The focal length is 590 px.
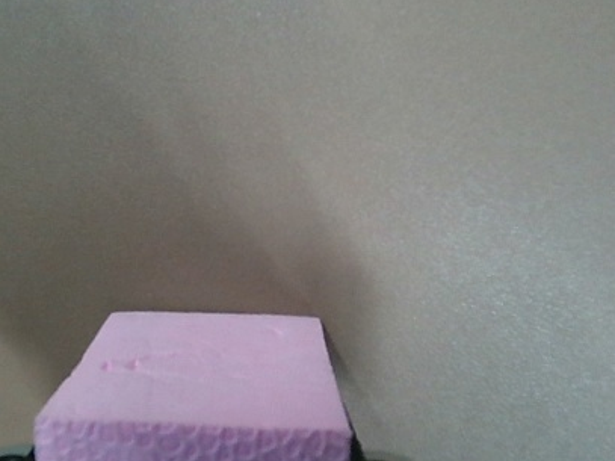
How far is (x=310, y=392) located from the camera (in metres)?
0.125

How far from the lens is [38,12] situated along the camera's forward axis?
153 millimetres

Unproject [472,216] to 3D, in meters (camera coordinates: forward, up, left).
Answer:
(0.162, 0.004, -0.044)

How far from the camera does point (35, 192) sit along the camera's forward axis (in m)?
0.162

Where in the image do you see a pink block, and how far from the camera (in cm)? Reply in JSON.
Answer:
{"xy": [194, 430], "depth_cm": 10.9}

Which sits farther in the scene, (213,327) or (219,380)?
(213,327)

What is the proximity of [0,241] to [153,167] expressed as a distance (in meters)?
0.052

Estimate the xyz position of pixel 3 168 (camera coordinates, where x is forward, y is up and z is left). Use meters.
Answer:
(0.161, 0.018, 0.088)

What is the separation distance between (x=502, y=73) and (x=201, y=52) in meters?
0.079

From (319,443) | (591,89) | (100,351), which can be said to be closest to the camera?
(319,443)

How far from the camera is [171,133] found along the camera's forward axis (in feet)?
0.521

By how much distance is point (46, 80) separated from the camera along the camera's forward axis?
157mm

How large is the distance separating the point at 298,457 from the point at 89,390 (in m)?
0.044

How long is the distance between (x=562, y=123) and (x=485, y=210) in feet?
0.096

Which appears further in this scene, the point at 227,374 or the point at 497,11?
the point at 497,11

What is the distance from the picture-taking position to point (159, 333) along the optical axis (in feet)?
0.484

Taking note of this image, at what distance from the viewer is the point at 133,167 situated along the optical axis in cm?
16.1

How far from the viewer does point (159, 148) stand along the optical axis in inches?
6.29
